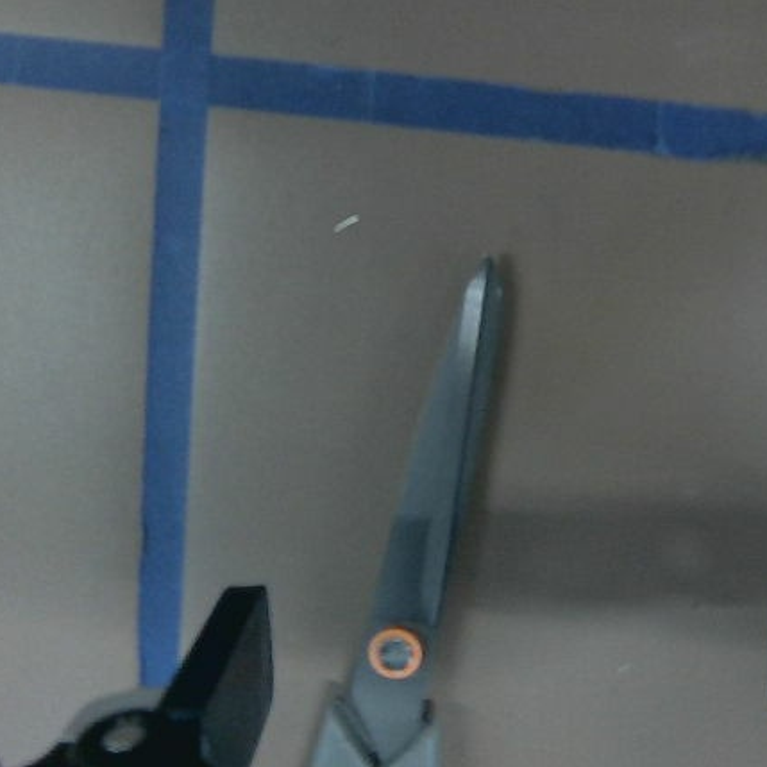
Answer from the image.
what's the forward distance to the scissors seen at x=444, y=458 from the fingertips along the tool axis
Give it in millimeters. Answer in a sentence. To be level with the scissors seen at x=444, y=458, the gripper must still advance 12 mm.
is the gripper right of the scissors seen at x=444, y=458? Yes.
